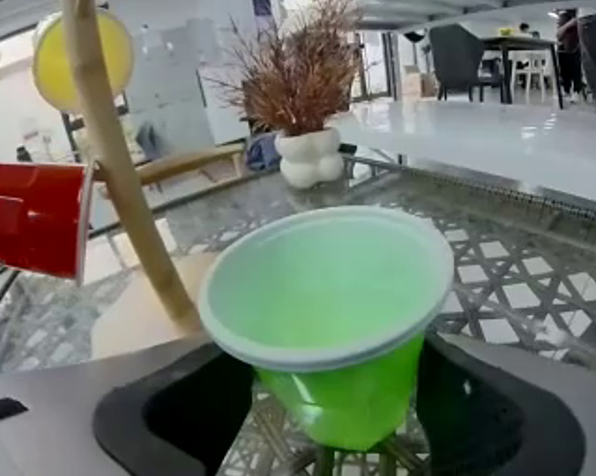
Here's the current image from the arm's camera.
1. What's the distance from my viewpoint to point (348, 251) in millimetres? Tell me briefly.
Roughly 100 millimetres.
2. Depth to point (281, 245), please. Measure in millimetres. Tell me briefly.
It's roughly 103 millimetres from the lens.
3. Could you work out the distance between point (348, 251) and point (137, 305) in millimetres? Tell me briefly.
It's about 205 millimetres.
